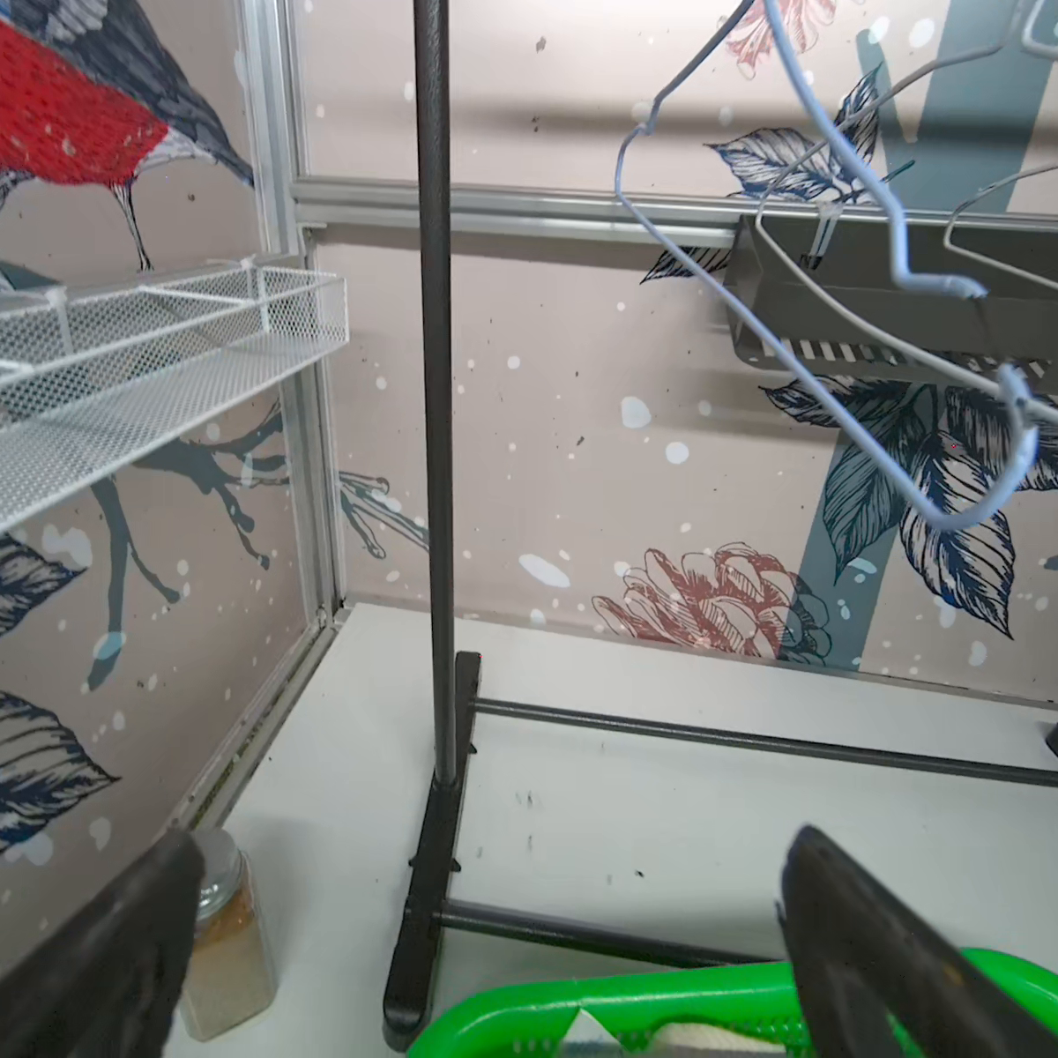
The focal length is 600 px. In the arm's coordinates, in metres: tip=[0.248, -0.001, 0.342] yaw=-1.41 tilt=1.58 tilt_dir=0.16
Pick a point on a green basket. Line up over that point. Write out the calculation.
Green basket: pixel (517, 1019)
Where the gripper would land: below the image
Error right in the image ≈ 0.028 m
Error up in the image ≈ 0.092 m
Image right, in the arm's axes = (cos(yaw), sin(yaw)) = (cos(-1.41), sin(-1.41)) = (0.160, -0.987)
Image up, in the arm's axes = (-sin(yaw), cos(yaw)) = (0.987, 0.160)
Move = error right × image right + error up × image up = 0.028 × (0.160, -0.987) + 0.092 × (0.987, 0.160) = (0.095, -0.013) m
Target = tip + move = (0.248, -0.001) + (0.095, -0.013) = (0.343, -0.014) m
Distance to move = √(0.095² + (-0.013)²) = 0.096 m
Lined up before the move (within 0.02 m)? 0.096 ≥ 0.02, so no
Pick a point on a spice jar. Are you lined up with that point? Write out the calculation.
Spice jar: pixel (228, 982)
Where the gripper would land: below the image
Error right in the image ≈ -0.130 m
Error up in the image ≈ 0.128 m
Image right, in the arm's axes = (cos(yaw), sin(yaw)) = (cos(-1.41), sin(-1.41)) = (0.160, -0.987)
Image up, in the arm's axes = (-sin(yaw), cos(yaw)) = (0.987, 0.160)
Move = error right × image right + error up × image up = -0.130 × (0.160, -0.987) + 0.128 × (0.987, 0.160) = (0.106, 0.149) m
Target = tip + move = (0.248, -0.001) + (0.106, 0.149) = (0.354, 0.148) m
Distance to move = √(0.106² + 0.149²) = 0.183 m
Lined up (within 0.02 m)? 0.183 ≥ 0.02, so no
